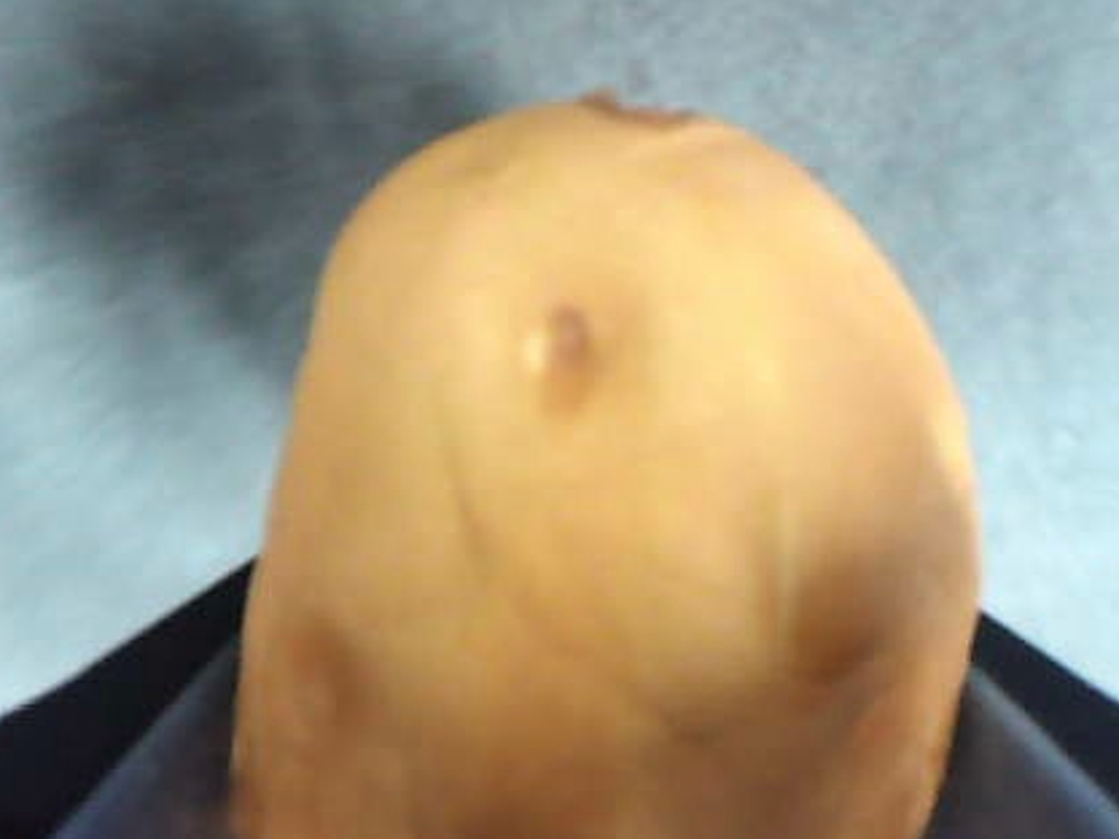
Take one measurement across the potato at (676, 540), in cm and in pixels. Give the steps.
True size ≈ 5.2 cm
Endpoints: (267, 540), (977, 540)
Apparent size = 977 - 267 = 710 px
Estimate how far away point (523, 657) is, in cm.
7.6
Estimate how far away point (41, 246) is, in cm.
14.2
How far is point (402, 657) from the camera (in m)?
0.079
